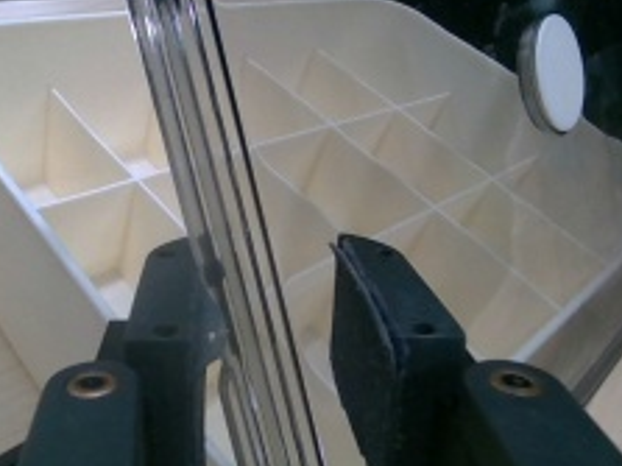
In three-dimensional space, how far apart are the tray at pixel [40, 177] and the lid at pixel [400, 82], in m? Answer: ~0.164 m
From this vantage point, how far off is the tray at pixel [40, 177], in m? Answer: About 0.252 m.
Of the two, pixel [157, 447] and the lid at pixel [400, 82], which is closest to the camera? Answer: Pixel [157, 447] is closest.
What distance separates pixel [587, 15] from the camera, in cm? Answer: Pixel [587, 15] sits about 23.9 cm away.
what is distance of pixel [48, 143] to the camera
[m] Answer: Somewhere near 0.245 m.
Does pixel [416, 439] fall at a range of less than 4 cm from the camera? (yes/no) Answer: No
